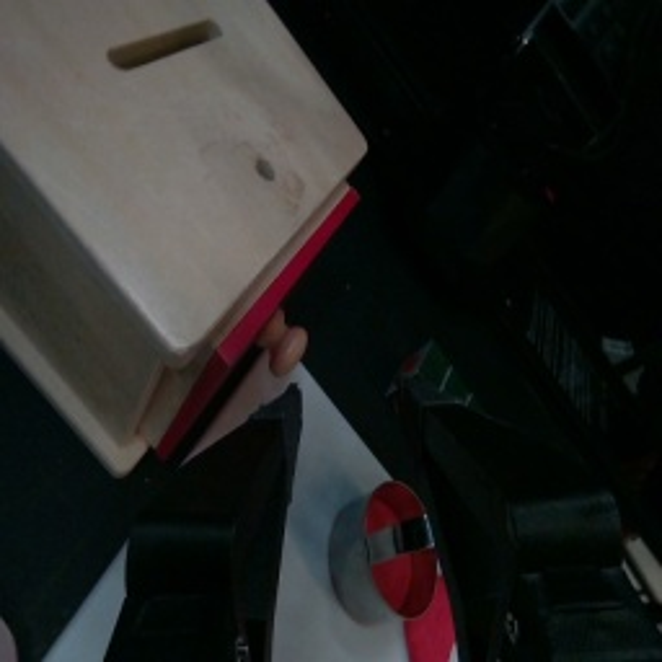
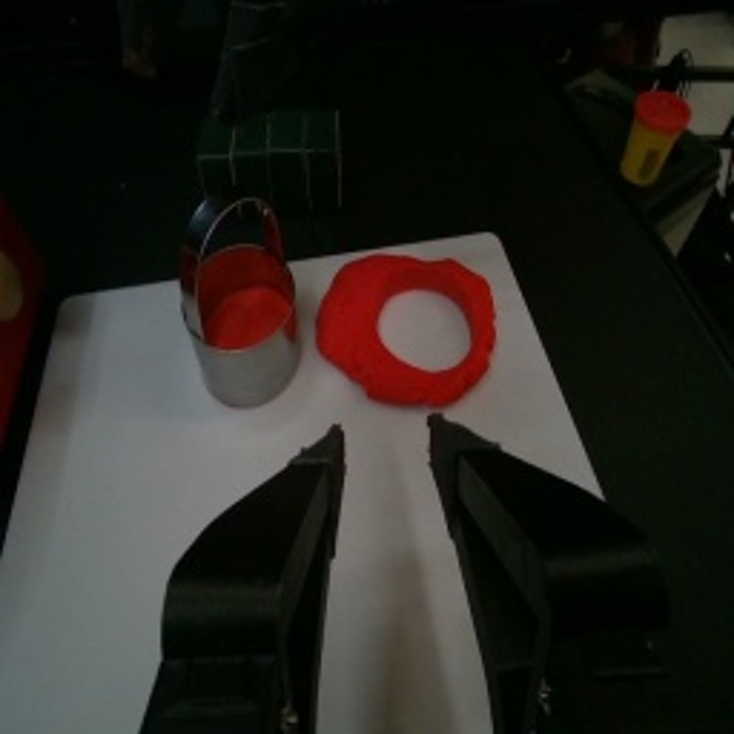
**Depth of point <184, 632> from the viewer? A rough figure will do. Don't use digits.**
seven centimetres

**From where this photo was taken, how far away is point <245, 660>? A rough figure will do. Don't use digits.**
seven centimetres

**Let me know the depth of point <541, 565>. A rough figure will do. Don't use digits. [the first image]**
seven centimetres

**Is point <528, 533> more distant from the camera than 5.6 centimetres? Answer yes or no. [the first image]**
yes

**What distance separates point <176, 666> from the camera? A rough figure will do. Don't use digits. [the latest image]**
seven centimetres

